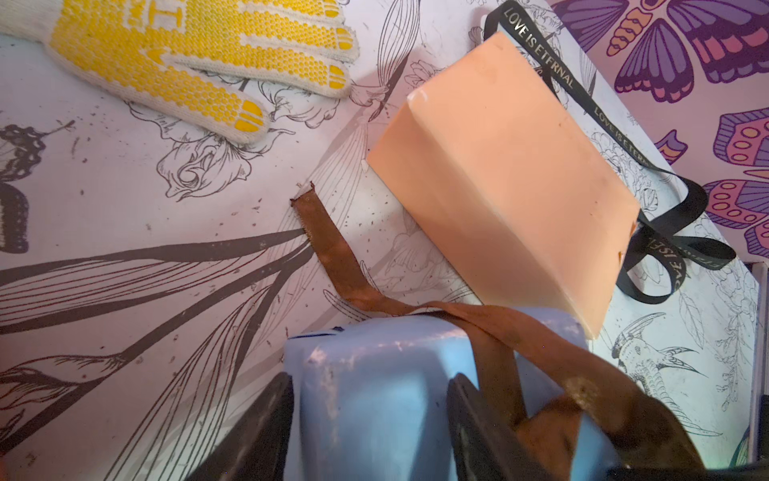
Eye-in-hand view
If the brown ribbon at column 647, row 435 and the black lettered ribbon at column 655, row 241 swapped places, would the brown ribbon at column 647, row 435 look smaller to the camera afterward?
yes
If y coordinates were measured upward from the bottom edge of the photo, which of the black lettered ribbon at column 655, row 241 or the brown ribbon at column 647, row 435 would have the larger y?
the black lettered ribbon
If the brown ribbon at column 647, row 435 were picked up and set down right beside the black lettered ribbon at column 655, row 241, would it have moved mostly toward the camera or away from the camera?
away from the camera
